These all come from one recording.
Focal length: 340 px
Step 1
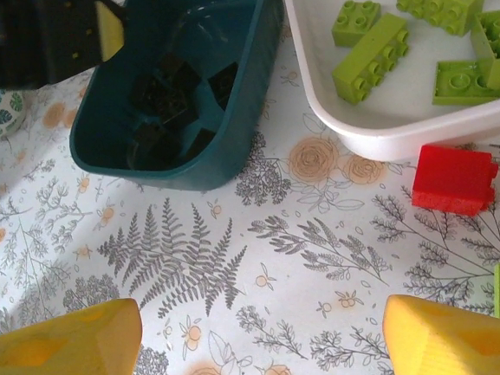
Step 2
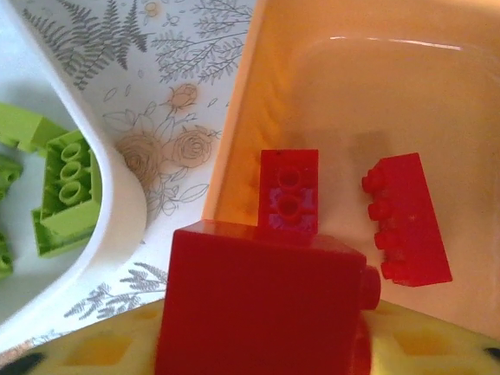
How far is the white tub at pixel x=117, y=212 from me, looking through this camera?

16.1 cm.

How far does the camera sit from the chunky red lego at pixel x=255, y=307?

6.8 cm.

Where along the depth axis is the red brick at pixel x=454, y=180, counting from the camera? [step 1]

19.7 cm.

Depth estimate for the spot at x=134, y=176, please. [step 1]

25.6 cm.

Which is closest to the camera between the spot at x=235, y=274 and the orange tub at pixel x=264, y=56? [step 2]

The spot at x=235, y=274.

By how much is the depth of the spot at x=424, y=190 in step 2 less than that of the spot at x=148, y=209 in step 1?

16.1 cm.

